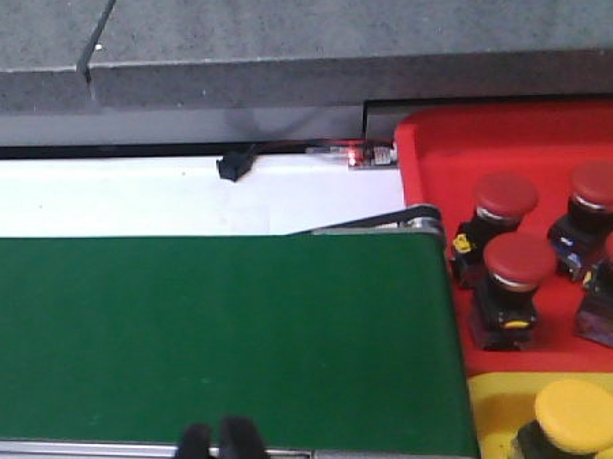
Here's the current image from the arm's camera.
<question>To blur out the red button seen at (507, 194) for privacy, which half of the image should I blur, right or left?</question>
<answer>right</answer>
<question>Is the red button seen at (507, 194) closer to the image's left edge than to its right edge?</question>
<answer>no</answer>
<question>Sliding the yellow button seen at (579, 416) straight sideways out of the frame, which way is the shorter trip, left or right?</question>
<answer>right</answer>
